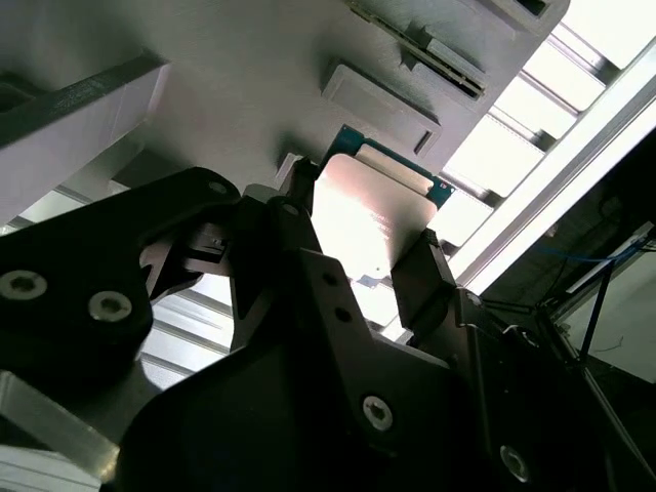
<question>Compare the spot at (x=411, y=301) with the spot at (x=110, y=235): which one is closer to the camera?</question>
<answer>The spot at (x=110, y=235).</answer>
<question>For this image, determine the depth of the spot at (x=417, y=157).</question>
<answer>7.9 inches.</answer>
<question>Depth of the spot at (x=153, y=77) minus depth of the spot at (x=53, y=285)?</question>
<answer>4.5 inches.</answer>
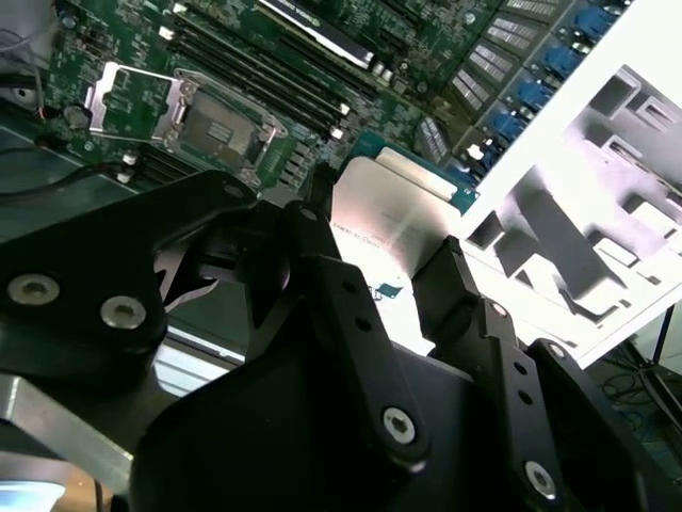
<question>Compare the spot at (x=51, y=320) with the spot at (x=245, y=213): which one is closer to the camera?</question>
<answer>The spot at (x=51, y=320).</answer>
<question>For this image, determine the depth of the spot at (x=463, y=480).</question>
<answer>2.7 inches.</answer>
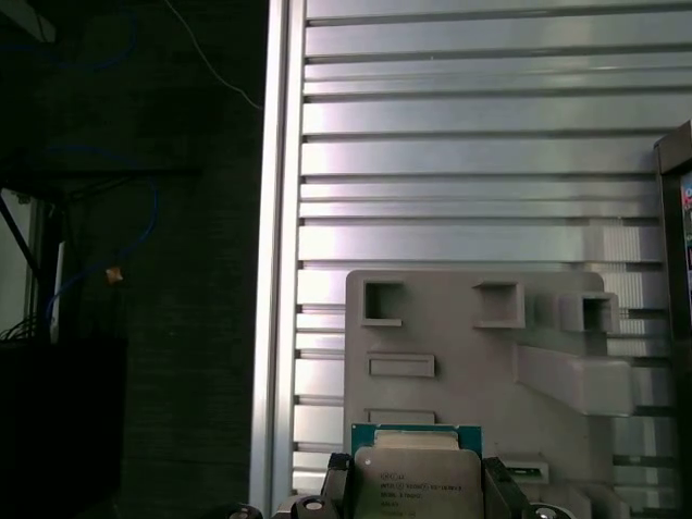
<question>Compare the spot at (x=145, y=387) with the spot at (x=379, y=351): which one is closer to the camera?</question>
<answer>The spot at (x=379, y=351).</answer>
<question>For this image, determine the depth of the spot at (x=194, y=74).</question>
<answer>55.5 inches.</answer>
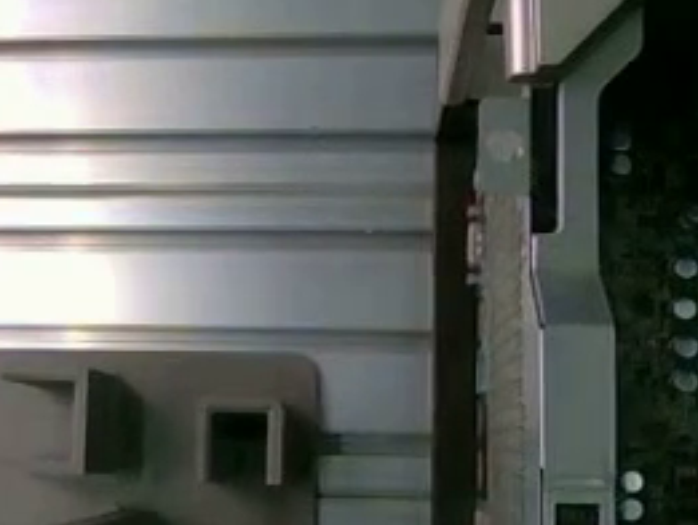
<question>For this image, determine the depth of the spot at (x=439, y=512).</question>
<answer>14.9 inches.</answer>
